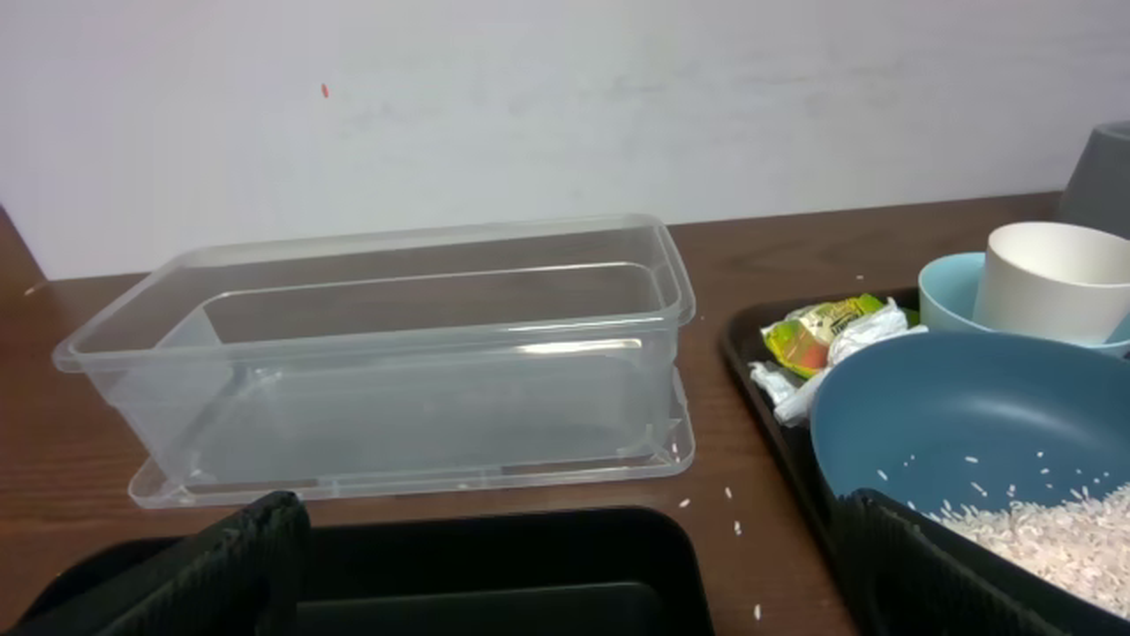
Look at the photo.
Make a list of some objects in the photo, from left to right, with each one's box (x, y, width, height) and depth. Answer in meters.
1. black plastic tray: [23, 509, 690, 127], 0.264 m
2. clear plastic container: [55, 216, 639, 291], 0.278 m
3. black plastic tray: [720, 288, 410, 348], 0.408 m
4. crumpled white tissue: [749, 362, 54, 43], 0.343 m
5. yellow snack wrapper: [763, 295, 122, 83], 0.362 m
6. blue bowl: [810, 334, 320, 178], 0.319 m
7. light blue bowl: [918, 253, 212, 104], 0.388 m
8. white cup: [975, 223, 155, 121], 0.290 m

